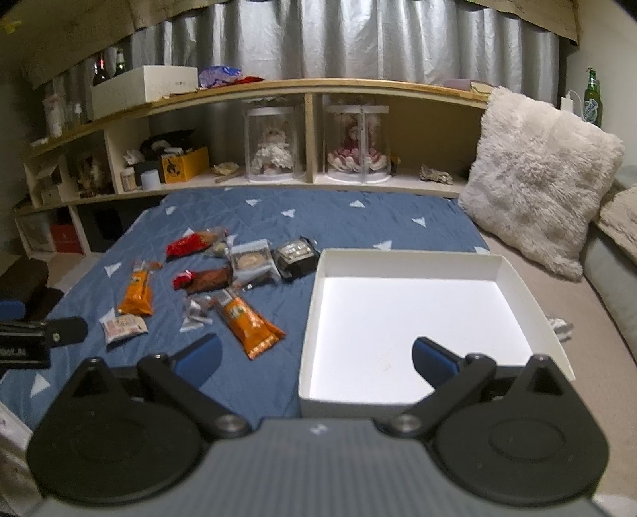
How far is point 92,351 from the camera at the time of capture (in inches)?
12.79

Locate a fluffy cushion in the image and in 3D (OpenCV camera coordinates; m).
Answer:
(534, 175), at (0.453, -0.203, 0.472)

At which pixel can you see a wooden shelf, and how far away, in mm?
(278, 90), 646 mm

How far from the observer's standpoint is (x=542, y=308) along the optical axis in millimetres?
423

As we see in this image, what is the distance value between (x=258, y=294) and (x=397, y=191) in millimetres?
503

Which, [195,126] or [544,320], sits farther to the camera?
[195,126]

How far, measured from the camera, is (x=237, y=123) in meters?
0.977

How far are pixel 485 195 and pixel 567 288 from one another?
11.27 inches

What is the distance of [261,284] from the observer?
19.01 inches

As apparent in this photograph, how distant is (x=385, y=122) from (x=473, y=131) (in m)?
0.370

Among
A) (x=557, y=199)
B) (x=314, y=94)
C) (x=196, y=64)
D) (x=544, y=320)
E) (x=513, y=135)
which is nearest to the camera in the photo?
(x=544, y=320)

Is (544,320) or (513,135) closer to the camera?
(544,320)

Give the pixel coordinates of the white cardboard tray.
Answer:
[410, 261]

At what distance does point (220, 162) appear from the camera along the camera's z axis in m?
1.053

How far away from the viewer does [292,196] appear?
0.731 metres

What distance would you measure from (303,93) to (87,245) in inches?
44.28

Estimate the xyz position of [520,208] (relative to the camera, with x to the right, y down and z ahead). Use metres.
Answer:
(0.435, -0.135, 0.516)

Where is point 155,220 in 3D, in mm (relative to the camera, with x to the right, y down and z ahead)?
(-403, -128, 645)

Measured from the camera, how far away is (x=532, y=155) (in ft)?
1.534

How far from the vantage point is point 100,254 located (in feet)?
3.420
